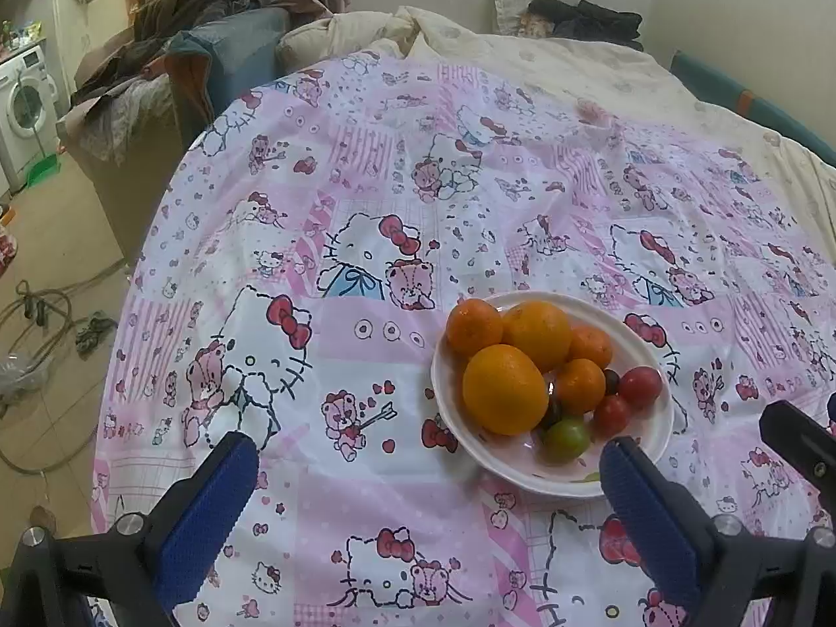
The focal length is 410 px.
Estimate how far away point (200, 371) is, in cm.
26.2
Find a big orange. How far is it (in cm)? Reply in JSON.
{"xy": [504, 390], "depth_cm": 25.5}
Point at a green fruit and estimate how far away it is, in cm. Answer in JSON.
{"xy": [565, 440], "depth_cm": 26.4}
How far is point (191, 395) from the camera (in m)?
0.254
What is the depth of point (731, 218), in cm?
53.5
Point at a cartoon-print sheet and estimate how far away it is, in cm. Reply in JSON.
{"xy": [358, 268], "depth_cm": 36.0}
